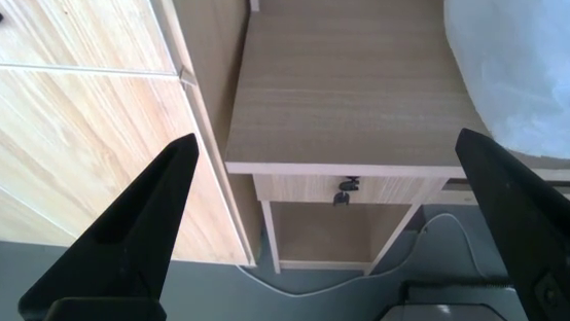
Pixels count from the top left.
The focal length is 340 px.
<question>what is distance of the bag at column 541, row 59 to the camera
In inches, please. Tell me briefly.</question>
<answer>13.8 inches or so.</answer>
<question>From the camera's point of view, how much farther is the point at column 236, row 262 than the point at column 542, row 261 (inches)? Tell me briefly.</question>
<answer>35.2 inches behind.</answer>
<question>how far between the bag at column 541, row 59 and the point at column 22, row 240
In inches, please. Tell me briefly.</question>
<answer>Around 52.3 inches.</answer>
